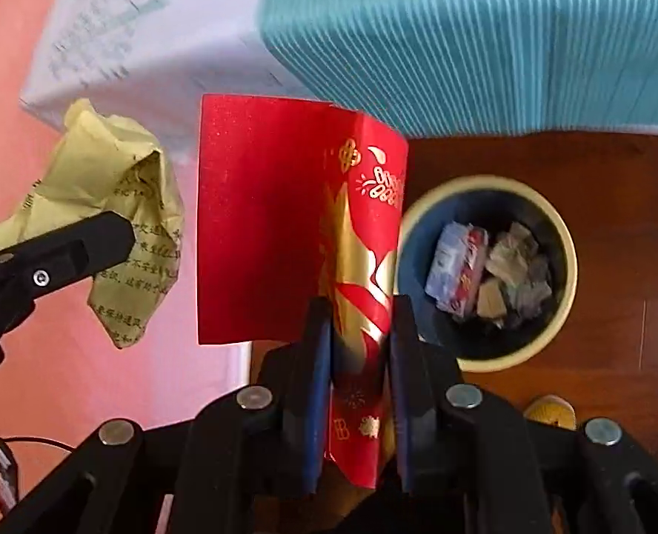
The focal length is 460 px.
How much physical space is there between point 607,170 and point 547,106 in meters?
0.588

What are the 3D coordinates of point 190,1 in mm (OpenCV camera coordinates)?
(-81, -144, 214)

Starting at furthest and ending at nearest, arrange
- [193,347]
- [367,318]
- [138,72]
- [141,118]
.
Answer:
[193,347]
[141,118]
[138,72]
[367,318]

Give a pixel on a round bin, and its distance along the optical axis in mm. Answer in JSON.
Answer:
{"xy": [559, 267], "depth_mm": 541}

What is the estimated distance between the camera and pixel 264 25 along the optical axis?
0.191 m

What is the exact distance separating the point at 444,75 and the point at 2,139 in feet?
2.304

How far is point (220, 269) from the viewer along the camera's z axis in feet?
0.490

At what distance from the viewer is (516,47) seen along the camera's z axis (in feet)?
0.566

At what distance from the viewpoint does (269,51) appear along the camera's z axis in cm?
20.1

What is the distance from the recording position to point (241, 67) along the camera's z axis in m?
0.218

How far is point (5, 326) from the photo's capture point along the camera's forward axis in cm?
9.7

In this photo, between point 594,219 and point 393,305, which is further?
point 594,219

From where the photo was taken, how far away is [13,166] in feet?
1.797

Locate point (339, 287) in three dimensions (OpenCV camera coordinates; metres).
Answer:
(0.002, 0.005, 0.106)

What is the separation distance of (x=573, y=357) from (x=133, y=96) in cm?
74.7

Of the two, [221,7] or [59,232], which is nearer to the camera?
[59,232]

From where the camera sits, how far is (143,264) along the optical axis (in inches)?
6.51

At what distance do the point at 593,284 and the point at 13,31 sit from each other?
1.166 metres
